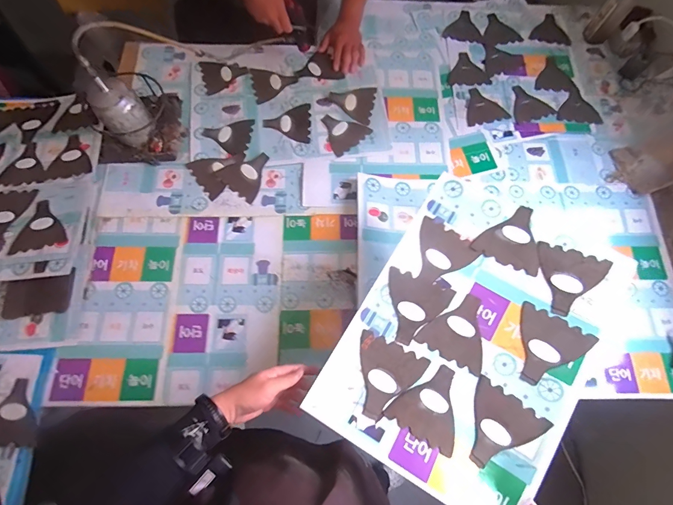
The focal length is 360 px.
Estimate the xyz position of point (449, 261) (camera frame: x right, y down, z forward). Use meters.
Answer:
(0.208, 0.018, 0.648)

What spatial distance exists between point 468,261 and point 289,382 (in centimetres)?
37.9

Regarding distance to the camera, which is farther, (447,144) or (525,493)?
(447,144)

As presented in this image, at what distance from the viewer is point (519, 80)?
3.266ft

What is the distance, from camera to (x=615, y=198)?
86.0 centimetres

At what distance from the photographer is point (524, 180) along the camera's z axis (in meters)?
0.886

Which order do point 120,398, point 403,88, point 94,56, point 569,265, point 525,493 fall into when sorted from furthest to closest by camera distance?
point 94,56
point 403,88
point 120,398
point 569,265
point 525,493

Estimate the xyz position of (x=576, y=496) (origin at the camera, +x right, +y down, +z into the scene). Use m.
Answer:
(0.862, 0.875, 1.231)

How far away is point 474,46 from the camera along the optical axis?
3.427 ft

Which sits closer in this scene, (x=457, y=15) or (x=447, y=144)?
(x=447, y=144)

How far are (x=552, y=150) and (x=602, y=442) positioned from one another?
1.044 m

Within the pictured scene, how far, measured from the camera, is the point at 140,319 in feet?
2.546

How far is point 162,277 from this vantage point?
2.667ft

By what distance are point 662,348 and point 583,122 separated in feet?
1.913

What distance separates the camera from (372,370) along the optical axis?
572mm

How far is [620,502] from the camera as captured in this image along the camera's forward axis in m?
1.084

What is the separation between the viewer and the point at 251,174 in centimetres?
89.8

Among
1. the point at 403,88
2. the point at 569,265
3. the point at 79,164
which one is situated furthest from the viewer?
the point at 403,88

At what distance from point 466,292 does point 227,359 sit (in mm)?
505

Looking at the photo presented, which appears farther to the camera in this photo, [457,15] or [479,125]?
[457,15]

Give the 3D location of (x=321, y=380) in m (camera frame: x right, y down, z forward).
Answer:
(-0.024, 0.205, 0.559)

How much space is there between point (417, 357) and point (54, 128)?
1.055m

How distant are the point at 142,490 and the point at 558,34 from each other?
1.416 m
